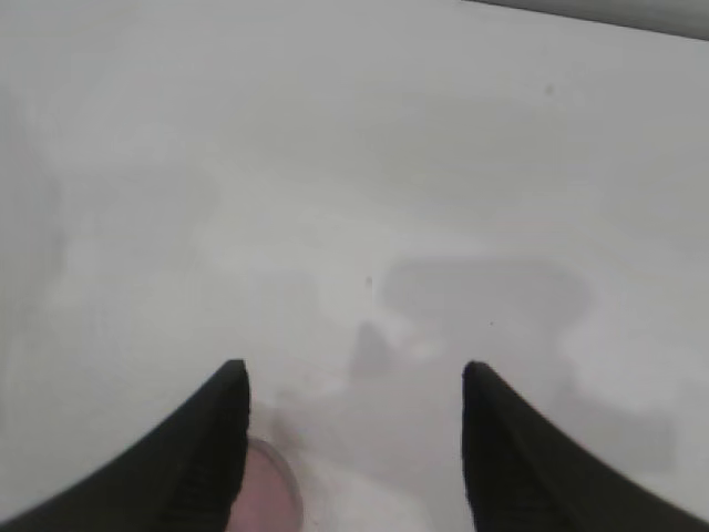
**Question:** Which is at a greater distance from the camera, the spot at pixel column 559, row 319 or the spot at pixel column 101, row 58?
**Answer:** The spot at pixel column 101, row 58

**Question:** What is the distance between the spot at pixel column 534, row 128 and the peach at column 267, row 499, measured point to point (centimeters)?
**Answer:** 19.2cm

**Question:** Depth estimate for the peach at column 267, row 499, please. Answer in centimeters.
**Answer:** 22.1cm

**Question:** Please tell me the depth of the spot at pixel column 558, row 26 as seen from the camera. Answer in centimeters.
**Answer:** 26.2cm

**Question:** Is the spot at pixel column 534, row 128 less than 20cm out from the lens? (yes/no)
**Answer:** No

